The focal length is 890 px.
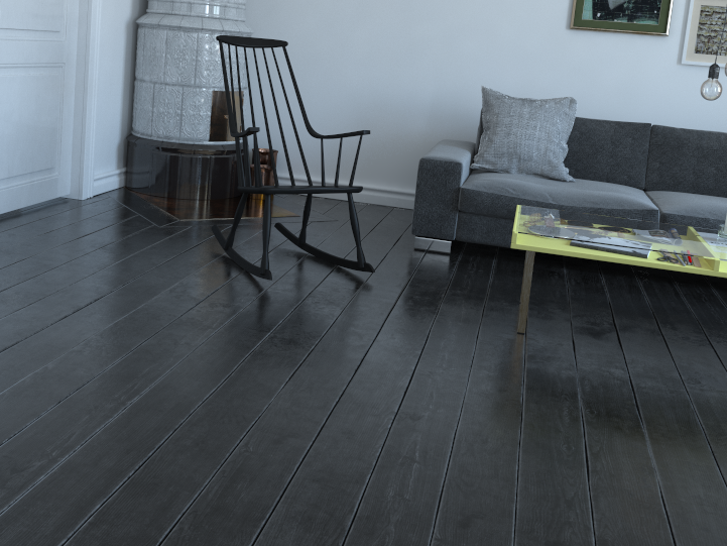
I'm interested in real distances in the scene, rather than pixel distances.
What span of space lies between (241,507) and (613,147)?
361 centimetres

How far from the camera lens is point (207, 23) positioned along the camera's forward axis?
16.6 ft

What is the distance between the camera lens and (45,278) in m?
3.48

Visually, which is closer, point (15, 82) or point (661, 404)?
point (661, 404)

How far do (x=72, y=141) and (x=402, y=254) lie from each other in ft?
6.57

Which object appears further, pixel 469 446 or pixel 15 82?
pixel 15 82

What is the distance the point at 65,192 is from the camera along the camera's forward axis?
493 cm

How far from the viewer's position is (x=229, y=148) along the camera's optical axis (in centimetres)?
534

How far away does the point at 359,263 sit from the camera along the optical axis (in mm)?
3973

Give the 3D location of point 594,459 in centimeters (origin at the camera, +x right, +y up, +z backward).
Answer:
(60, -48, -244)

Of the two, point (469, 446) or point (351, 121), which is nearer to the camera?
point (469, 446)

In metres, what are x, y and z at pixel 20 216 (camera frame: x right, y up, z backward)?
(-1.75, 0.28, -4.44)

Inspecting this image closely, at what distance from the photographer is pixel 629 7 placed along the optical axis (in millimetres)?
5178

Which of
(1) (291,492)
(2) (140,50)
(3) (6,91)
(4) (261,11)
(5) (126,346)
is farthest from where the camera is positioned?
(4) (261,11)

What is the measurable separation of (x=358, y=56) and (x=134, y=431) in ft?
12.3

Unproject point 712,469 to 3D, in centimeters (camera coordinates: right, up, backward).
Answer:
(92, -51, -247)

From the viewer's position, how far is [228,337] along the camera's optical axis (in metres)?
3.05

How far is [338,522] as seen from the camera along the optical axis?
2.00m

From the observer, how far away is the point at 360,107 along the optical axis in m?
5.63

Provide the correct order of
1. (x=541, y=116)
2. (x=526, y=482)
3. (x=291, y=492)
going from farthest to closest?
1. (x=541, y=116)
2. (x=526, y=482)
3. (x=291, y=492)

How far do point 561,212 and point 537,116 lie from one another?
20.8ft

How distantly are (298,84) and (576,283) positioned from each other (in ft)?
7.74

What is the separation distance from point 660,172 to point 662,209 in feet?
2.20
